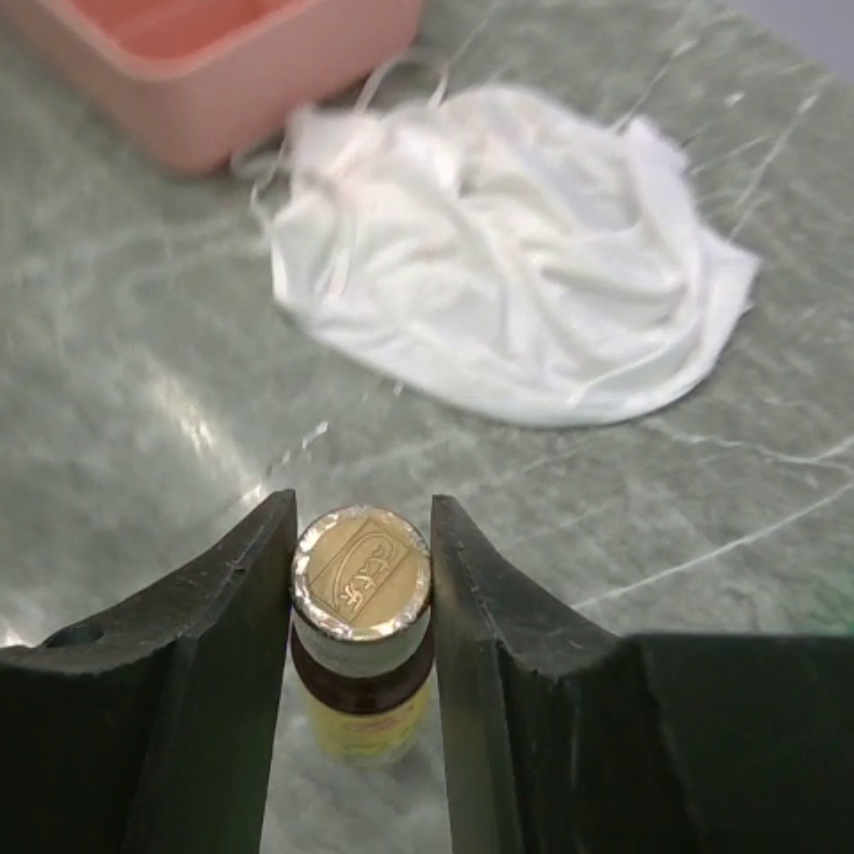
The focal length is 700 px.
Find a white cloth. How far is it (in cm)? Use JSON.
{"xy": [506, 253], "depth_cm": 39.5}
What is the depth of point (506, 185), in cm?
41.8
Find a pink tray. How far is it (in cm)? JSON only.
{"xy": [201, 79], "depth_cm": 36.3}
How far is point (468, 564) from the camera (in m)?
0.101
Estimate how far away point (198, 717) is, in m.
0.077
